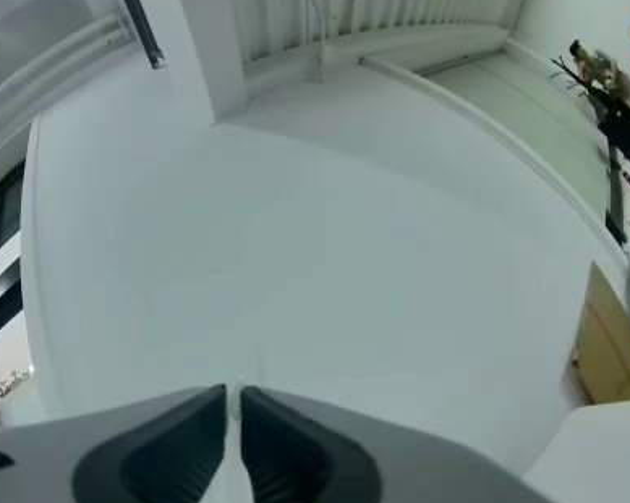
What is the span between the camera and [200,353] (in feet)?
1.849

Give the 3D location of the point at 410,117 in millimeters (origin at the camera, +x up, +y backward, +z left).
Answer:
(661, -1184, -504)

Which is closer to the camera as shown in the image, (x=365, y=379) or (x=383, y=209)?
(x=365, y=379)

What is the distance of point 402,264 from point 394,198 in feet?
0.848

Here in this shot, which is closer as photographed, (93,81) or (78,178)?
(78,178)

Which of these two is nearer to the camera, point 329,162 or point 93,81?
point 329,162

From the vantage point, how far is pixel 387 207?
866mm

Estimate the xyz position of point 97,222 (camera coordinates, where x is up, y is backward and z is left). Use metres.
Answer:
(0.134, -0.718, 0.845)

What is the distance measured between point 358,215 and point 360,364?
1.511 ft

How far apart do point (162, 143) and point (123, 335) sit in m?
0.907

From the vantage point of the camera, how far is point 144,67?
153.9cm

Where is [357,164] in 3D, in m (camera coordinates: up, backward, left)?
(0.336, -0.958, -0.171)

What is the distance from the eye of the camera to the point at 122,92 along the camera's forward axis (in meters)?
1.287

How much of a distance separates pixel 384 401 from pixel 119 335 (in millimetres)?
766

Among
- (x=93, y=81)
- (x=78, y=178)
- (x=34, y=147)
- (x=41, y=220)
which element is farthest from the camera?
(x=93, y=81)

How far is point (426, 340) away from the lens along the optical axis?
2.168 feet

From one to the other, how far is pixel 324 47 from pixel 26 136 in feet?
9.342

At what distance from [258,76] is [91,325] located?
133.1 centimetres

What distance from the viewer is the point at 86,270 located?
61.8cm

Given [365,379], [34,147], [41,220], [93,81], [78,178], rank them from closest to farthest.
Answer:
[365,379], [41,220], [78,178], [34,147], [93,81]

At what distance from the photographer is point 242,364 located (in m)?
0.568

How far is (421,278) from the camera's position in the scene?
0.749m

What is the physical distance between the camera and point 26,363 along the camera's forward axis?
64.3 centimetres
